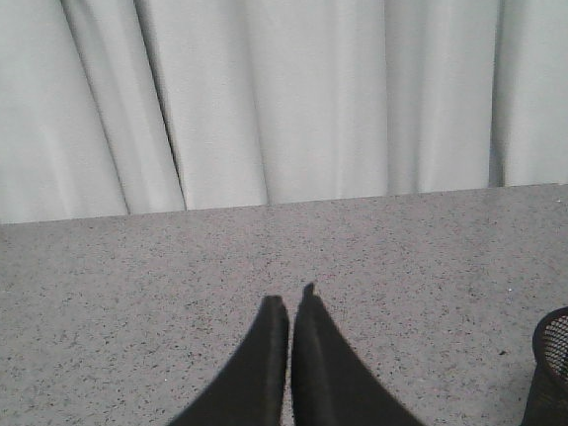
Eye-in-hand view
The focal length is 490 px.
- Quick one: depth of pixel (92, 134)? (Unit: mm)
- 564 mm
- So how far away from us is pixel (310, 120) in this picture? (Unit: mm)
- 588 mm
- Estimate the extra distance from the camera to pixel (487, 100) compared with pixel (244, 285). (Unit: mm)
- 94 mm
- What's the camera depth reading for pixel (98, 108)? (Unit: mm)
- 560 mm
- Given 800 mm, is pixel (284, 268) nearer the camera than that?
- yep
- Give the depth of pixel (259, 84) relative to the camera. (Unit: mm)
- 576 mm
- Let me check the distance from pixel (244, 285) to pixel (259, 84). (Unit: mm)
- 242 mm
